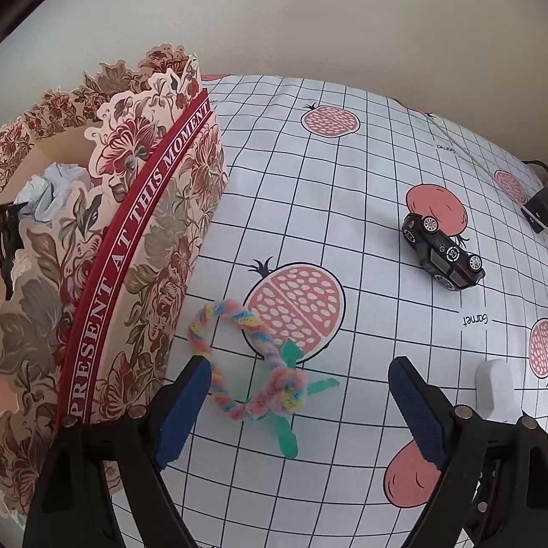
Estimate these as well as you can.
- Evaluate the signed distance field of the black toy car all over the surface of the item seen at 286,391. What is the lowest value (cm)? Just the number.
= 9.8
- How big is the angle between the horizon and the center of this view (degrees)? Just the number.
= 67
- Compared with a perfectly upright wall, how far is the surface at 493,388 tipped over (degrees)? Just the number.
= 89
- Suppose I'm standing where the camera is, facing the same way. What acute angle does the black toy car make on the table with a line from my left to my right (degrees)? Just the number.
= 41
